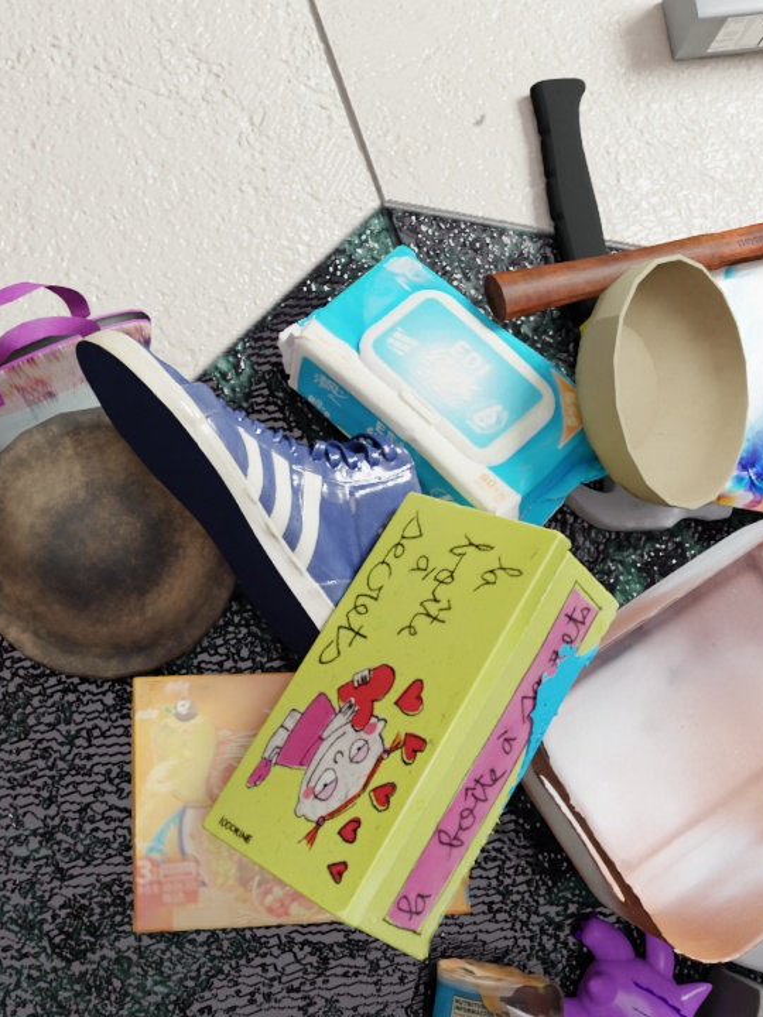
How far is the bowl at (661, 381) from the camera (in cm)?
79.3
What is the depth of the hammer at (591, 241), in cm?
88.6
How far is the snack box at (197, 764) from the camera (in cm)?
78.1
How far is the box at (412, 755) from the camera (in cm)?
69.0
